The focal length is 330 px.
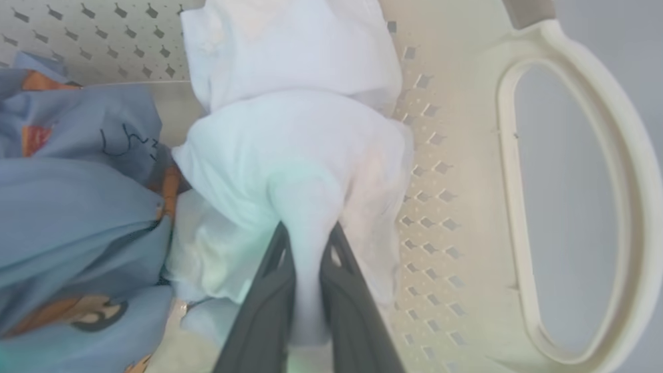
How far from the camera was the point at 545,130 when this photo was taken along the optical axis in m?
0.332

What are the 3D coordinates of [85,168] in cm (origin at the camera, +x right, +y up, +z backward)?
(-10.5, 0.8, -13.4)

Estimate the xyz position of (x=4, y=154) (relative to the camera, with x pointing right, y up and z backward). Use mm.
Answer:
(-135, 13, -126)

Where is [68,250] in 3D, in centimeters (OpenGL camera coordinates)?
(-9.1, -2.2, -11.1)

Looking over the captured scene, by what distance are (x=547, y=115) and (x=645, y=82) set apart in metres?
0.185

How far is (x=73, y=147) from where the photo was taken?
14.1 centimetres

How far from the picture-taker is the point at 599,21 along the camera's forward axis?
36.3 cm

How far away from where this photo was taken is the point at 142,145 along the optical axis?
17.5cm

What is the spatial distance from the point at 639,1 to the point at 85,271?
611 mm

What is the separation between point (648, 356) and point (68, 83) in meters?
0.556

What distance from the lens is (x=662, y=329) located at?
0.365 metres

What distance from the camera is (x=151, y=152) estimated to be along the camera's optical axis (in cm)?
17.9

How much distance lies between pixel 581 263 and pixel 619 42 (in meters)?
0.262

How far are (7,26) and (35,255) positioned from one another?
0.092 meters

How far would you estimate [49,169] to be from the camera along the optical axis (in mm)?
122

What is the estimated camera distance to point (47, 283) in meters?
0.105

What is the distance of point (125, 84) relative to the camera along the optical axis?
0.568ft

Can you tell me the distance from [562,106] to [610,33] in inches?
5.33
